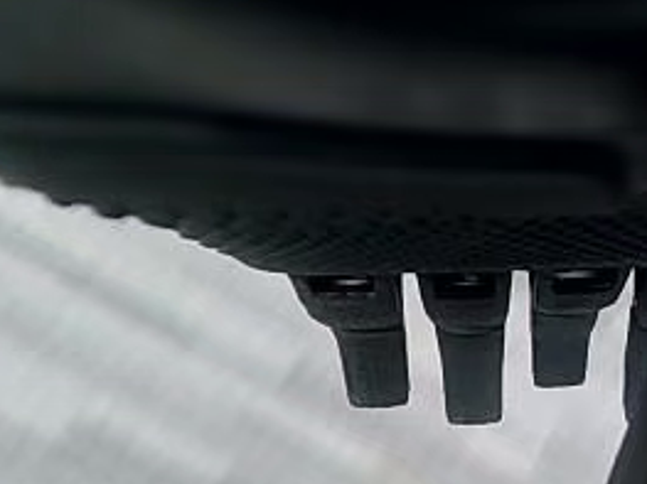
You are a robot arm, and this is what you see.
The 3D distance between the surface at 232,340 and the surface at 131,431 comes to 10.0 cm.
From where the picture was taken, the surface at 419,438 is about 56.6 cm away.
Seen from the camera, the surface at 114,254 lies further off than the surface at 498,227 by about 56.9 cm.
